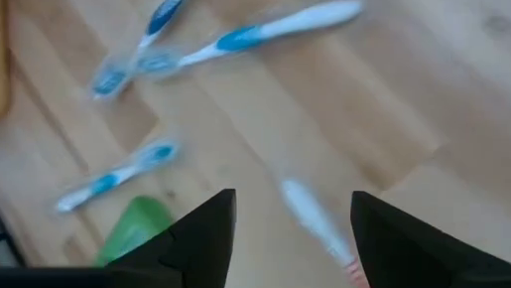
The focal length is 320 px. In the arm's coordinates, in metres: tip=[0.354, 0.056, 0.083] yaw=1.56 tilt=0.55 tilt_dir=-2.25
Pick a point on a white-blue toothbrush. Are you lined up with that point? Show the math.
White-blue toothbrush: at (116, 72)
Spot straight below the gripper: (347, 175)
Gap right in the image ~ -0.177 m
Gap up in the image ~ 0.074 m
Image right, in the arm's axes = (cos(yaw), sin(yaw)) = (cos(1.56), sin(1.56)) = (0.011, 1.000)
Image up, in the arm's axes = (-sin(yaw), cos(yaw)) = (-1.000, 0.011)
Move = gap right * image right + gap up * image up = -0.177 * (0.011, 1.000) + 0.074 * (-1.000, 0.011) = (-0.076, -0.176) m
Goal = tip + move = (0.354, 0.056) + (-0.076, -0.176) = (0.278, -0.120) m
Distance to move = sqrt((-0.076)**2 + (-0.176)**2) = 0.192 m
Lined up (within 0.02 m)? 0.192 >= 0.02, so no
